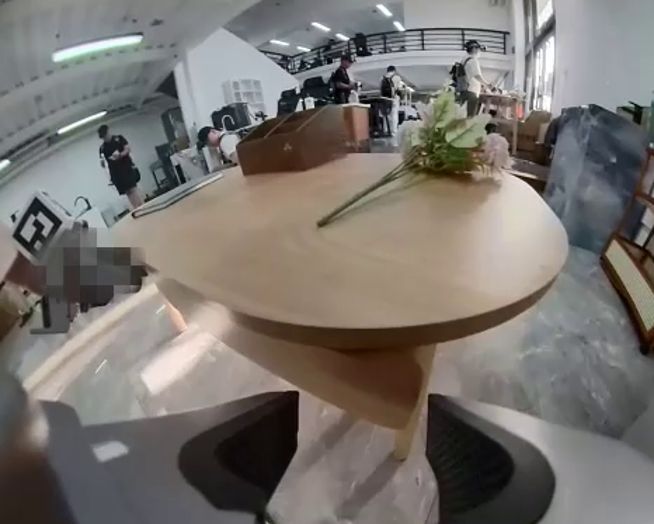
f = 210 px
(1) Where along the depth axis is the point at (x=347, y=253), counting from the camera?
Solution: About 119 mm.
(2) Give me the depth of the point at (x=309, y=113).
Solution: About 420 mm.
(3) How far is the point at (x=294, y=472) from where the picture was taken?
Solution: About 317 mm.
